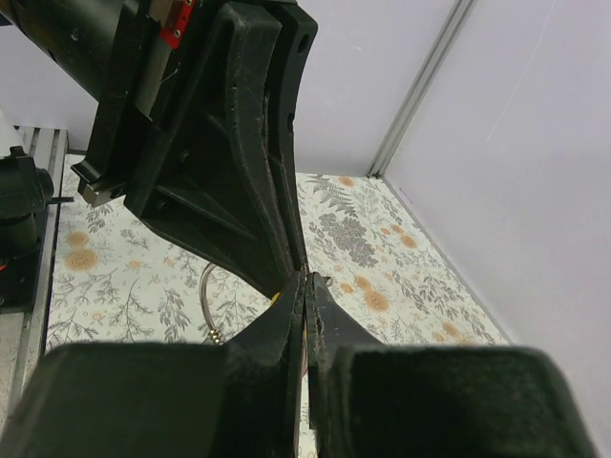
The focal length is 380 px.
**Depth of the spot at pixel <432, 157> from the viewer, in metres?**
The camera is 0.865 m from the spot at pixel <432, 157>.

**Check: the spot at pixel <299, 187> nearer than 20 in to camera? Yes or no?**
No

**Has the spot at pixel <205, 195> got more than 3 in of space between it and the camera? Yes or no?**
Yes

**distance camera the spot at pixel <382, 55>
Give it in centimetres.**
80.3 cm, roughly.

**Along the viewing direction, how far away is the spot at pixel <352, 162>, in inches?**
39.0 in from the camera.

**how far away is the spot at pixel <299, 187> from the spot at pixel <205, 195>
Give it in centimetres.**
Looks like 65.7 cm.

